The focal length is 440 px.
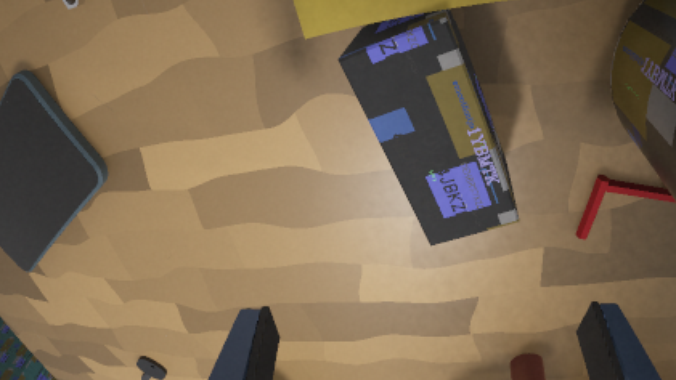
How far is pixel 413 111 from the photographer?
0.385 ft

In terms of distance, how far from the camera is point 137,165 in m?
0.20

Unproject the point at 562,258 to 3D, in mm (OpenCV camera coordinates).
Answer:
(103, 31, 184)

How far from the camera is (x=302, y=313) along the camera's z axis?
0.784ft

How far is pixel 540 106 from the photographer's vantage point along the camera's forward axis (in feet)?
0.49

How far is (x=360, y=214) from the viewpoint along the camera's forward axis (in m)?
0.19

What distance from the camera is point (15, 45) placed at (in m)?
0.18

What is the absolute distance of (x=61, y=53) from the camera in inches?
6.95

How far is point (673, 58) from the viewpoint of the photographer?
0.292ft

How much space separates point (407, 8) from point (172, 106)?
4.56 inches

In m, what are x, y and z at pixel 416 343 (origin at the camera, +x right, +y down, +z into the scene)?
(0.043, 0.087, 0.236)
